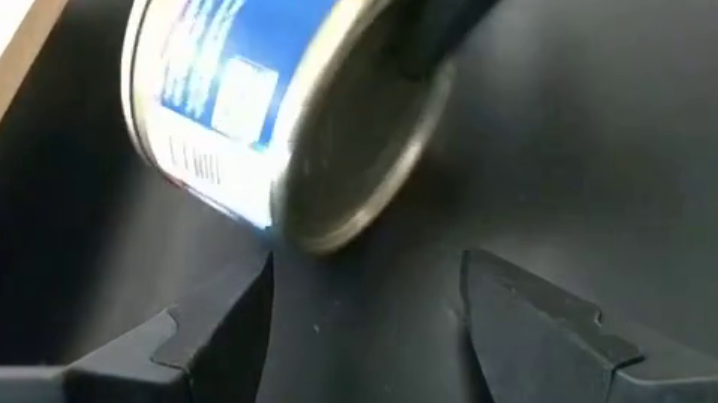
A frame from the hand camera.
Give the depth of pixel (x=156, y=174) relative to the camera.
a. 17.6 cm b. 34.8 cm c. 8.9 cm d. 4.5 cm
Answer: a.
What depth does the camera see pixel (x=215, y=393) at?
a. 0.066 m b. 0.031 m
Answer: a.
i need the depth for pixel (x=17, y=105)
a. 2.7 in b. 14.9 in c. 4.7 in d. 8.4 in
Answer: d.
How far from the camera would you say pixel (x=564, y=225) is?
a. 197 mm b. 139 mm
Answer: b.
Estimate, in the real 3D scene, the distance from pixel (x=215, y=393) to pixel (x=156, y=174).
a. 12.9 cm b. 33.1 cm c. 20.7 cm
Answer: a.
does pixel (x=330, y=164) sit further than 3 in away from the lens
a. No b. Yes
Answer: b.
